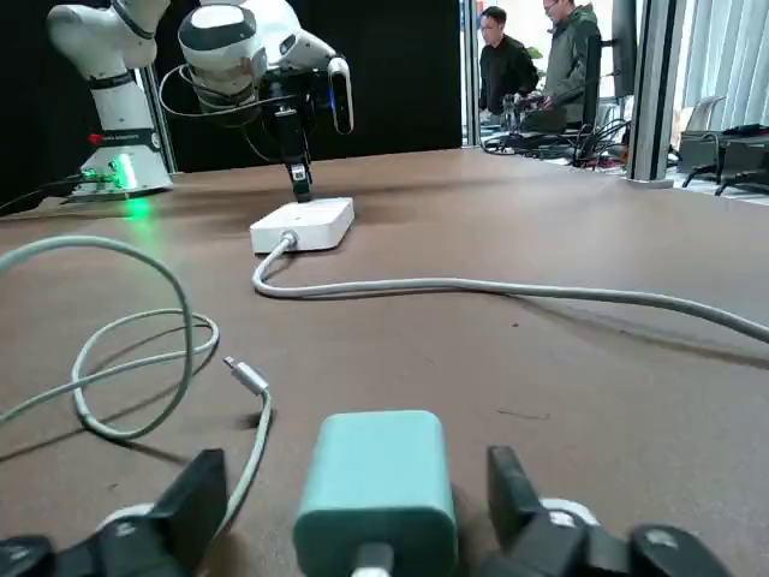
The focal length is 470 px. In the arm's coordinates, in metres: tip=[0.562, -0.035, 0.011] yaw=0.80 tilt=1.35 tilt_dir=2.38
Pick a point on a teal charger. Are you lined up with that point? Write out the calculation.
Teal charger: at (374, 473)
Going straight down, the gripper lands at: (360, 453)
Gap right in the image ≈ 0.006 m
Gap up in the image ≈ -0.025 m
Image right, in the arm's axes = (cos(yaw), sin(yaw)) = (cos(0.80), sin(0.80)) = (0.697, 0.717)
Image up, in the arm's axes = (-sin(yaw), cos(yaw)) = (-0.717, 0.697)
Move = gap right × image right + gap up × image up = 0.006 × (0.697, 0.717) + (-0.025) × (-0.717, 0.697) = (0.022, -0.013) m
New position = tip + move = (0.562, -0.035) + (0.022, -0.013) = (0.584, -0.048) m
Distance to move = √(0.022² + (-0.013)²) = 0.026 m
Lined up (within 0.02 m)? 0.026 ≥ 0.02, so no
